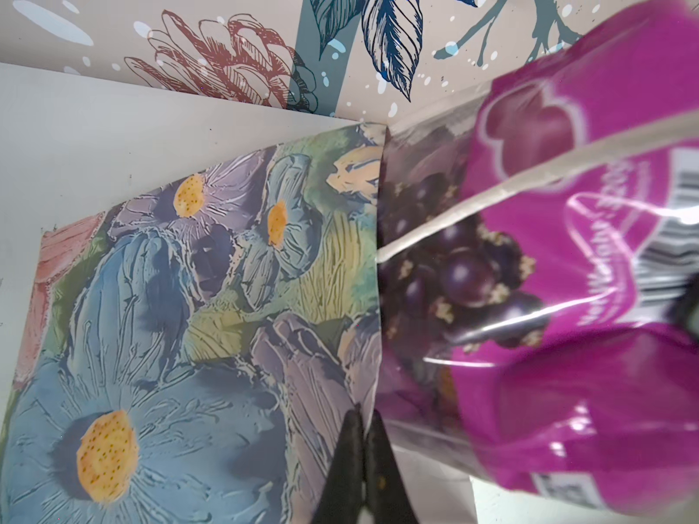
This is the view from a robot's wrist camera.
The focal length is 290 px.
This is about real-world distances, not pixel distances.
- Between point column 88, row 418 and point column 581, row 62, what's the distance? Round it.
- About 28 cm.
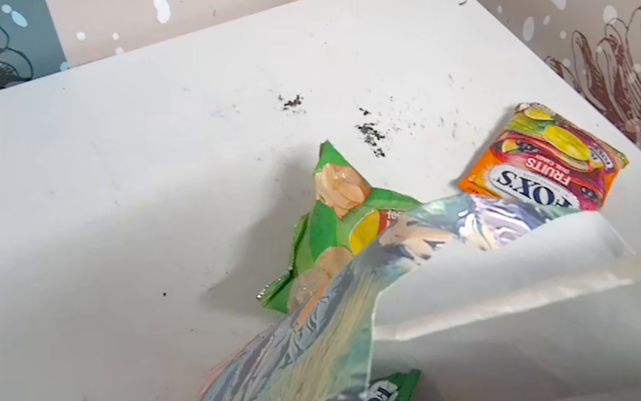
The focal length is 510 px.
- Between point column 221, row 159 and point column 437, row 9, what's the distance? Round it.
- About 38 cm.
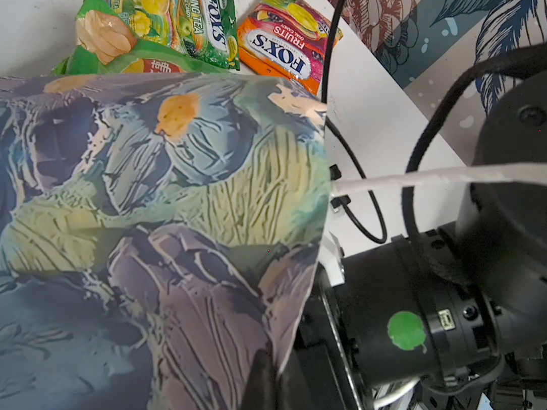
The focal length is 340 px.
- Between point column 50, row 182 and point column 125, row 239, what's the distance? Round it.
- About 4 cm.
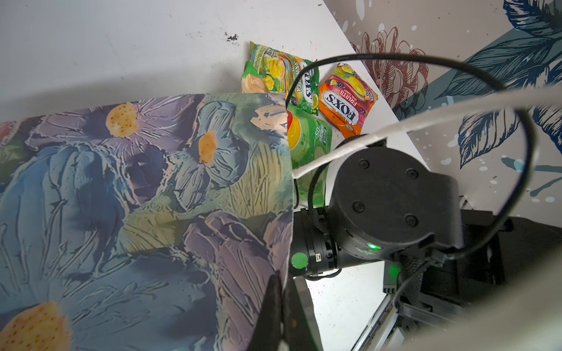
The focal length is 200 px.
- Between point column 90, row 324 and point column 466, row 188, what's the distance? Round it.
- About 76 cm.
